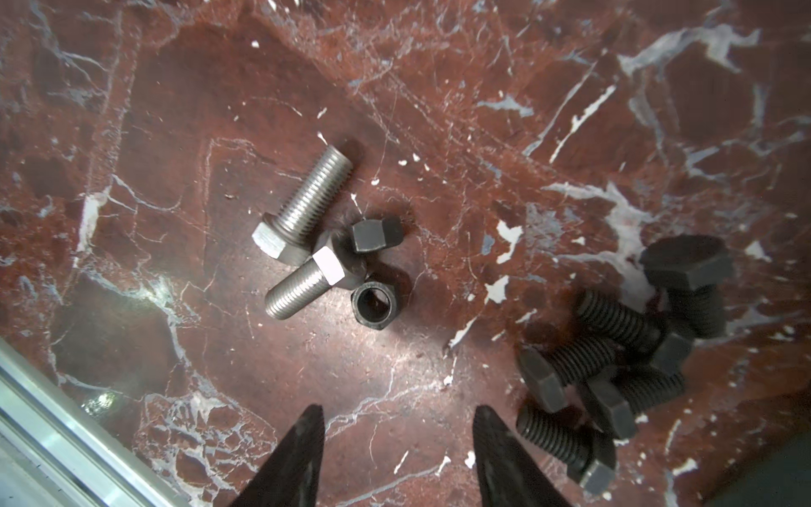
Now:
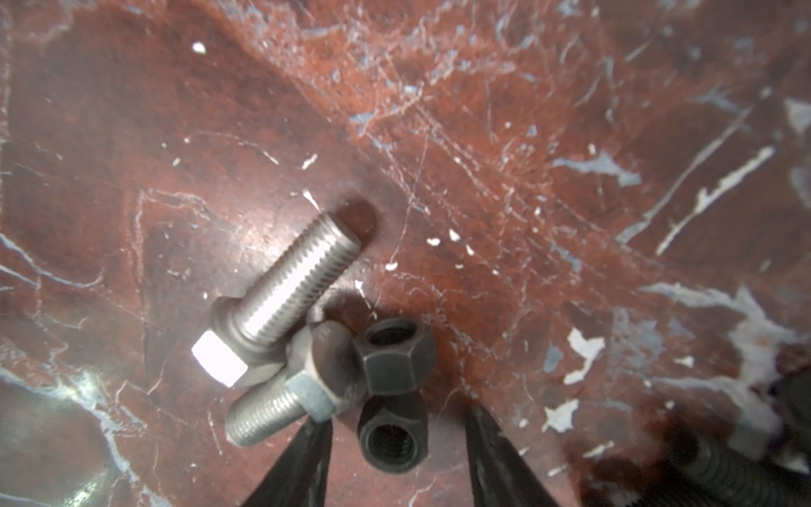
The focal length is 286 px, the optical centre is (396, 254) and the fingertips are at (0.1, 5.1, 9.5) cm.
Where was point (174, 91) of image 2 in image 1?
[238, 72]
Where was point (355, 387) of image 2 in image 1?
[357, 269]
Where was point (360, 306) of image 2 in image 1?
[354, 213]
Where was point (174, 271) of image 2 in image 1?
[229, 195]
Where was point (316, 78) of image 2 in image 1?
[327, 59]
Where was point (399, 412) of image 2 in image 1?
[379, 280]
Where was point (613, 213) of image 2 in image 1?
[518, 136]
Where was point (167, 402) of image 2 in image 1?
[217, 297]
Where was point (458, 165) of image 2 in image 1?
[416, 109]
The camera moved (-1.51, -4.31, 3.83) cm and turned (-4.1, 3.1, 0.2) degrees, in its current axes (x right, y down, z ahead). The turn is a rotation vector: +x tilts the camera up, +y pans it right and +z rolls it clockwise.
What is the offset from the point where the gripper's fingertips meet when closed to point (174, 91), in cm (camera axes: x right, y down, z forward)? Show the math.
Same point in image 1: (238, 72)
Lens distortion: small, but non-square pixels can throw off triangulation
Depth ~ 8.5 cm
Right of the camera ~ -6.6 cm
Down from the camera ~ -4.5 cm
From the fingertips = (right, down, depth) - fingertips = (-6.6, -4.5, 8.5) - (0.1, 5.1, 9.5) = (-6.7, -9.6, -1.0) cm
Between the fingers? no
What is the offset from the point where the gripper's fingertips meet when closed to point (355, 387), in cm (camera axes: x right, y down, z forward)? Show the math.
Same point in image 1: (357, 269)
Lens distortion: small
Without the rotation = (357, 269) rotated by (4.1, -3.1, -0.2) degrees = (341, 249)
Shift in y = 249 - 387 = -138 px
Pixels from centre = 249 - 254 = -5 px
Depth = (focal length * move down - pixels from centre * move ahead) / shift = (286 * (-4.31) - (-5) * 3.83) / (-138) = (-1232.66 - (-19.15)) / (-138) = -1213.51 / (-138) = 8.8 cm
Right of the camera ~ -1.3 cm
Down from the camera ~ 3.8 cm
From the fingertips = (right, down, depth) - fingertips = (-1.3, 3.8, 8.8) - (0.1, 5.1, 9.5) = (-1.4, -1.3, -0.7) cm
Between the fingers? maybe
